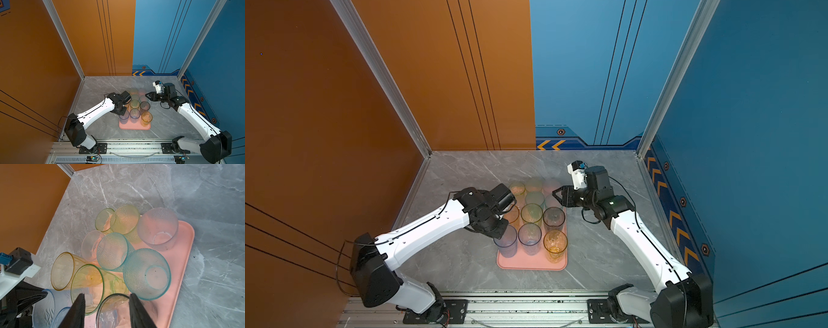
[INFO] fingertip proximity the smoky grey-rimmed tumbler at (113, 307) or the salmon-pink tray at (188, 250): the smoky grey-rimmed tumbler
